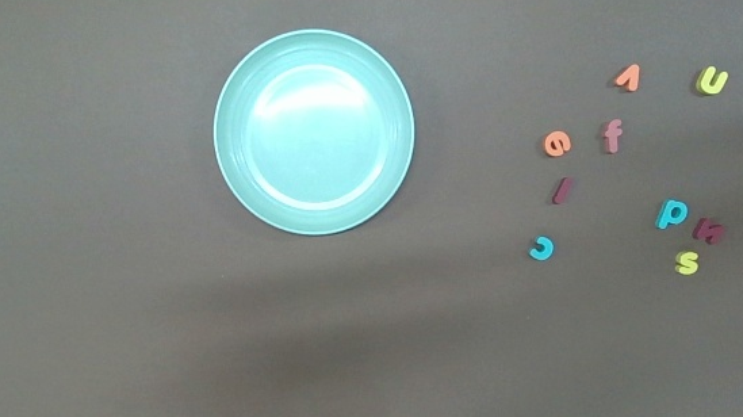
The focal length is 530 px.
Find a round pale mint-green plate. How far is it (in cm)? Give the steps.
Position in the image: (314, 129)
Opposite edges: (313, 30), (313, 234)
Size in the image = 234 - 30 = 204 px
Physical size ≈ 19.7 cm
Depth = focal length × physical size / size in the image = 530 × 19.7 / 204 = 51.2 cm
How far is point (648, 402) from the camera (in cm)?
59.3
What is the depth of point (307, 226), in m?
0.54
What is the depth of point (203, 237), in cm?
55.9
